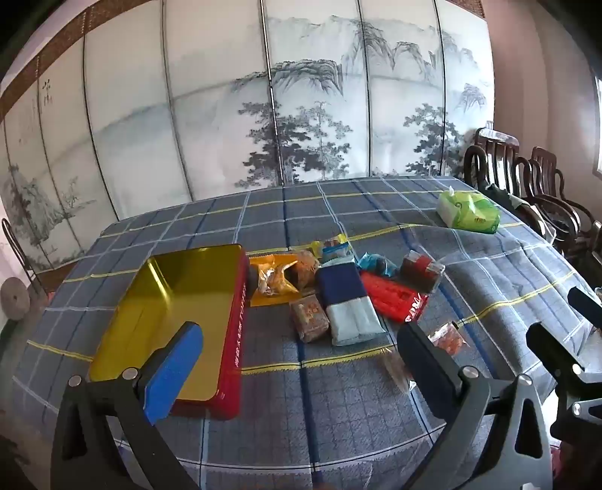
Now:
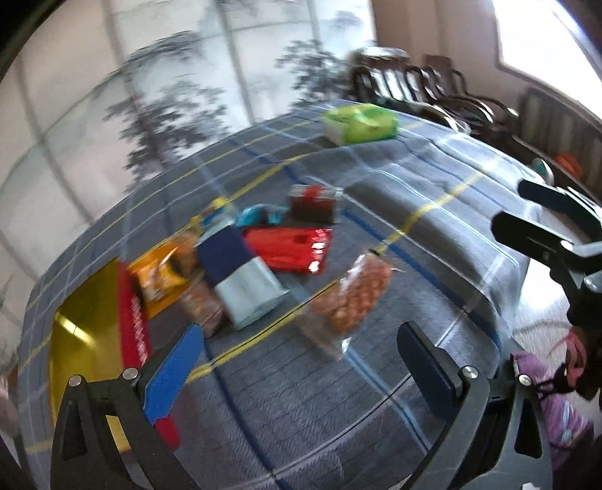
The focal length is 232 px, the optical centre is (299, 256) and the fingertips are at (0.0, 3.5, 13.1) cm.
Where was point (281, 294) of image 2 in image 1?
[380, 331]
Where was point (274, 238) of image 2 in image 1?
[383, 287]
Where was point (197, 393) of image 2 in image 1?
[277, 382]
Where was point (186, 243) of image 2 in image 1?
[306, 261]
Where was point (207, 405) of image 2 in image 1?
[282, 394]
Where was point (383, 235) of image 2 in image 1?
[464, 314]
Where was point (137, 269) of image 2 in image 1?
[255, 262]
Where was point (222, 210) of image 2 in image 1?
[343, 246]
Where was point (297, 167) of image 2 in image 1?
[411, 233]
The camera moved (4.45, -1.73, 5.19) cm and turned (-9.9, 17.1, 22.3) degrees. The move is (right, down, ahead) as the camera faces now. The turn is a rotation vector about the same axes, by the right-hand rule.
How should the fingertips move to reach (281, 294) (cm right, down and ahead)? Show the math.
Same point in image 1: (380, 331)
Lens distortion: too large to triangulate
Depth by eye ≈ 18.8 cm
Right of the camera = (x - centre x) × depth / focal length = (281 - 299) × 18.8 / 232 = -1.5 cm
Down from the camera = (y - centre y) × depth / focal length = (294 - 256) × 18.8 / 232 = 3.1 cm
From the fingertips = (right, down, depth) - fingertips = (-1.5, 3.1, 18.8) - (0.0, 3.5, 13.1) = (-1.5, -0.4, 5.7) cm
Is that point where the fingertips would close? no
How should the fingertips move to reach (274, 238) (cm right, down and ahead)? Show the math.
Same point in image 1: (383, 287)
Lens distortion: too large to triangulate
Depth by eye ≈ 23.5 cm
Right of the camera = (x - centre x) × depth / focal length = (274 - 299) × 23.5 / 232 = -2.5 cm
Down from the camera = (y - centre y) × depth / focal length = (238 - 256) × 23.5 / 232 = -1.8 cm
From the fingertips = (right, down, depth) - fingertips = (-2.5, -1.8, 23.5) - (0.0, 3.5, 13.1) = (-2.5, -5.3, 10.4) cm
Is that point where the fingertips would close? no
